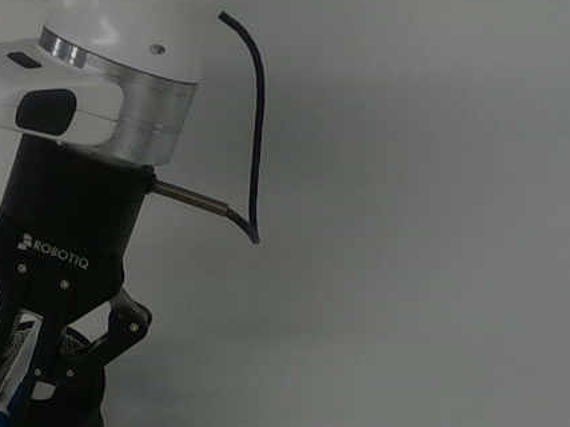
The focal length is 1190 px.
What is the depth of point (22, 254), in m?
0.66
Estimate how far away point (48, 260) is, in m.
0.66
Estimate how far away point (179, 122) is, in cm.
63.3
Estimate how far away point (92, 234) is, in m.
0.64
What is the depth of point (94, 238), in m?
0.64
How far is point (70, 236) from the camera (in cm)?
63.3
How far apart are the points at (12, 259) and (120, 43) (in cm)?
14.1
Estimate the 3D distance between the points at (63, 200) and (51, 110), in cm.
5.7
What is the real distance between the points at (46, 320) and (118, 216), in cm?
7.6
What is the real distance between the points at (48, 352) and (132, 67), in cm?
17.5
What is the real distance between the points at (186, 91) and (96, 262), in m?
0.11
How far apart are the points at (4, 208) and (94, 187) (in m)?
0.06
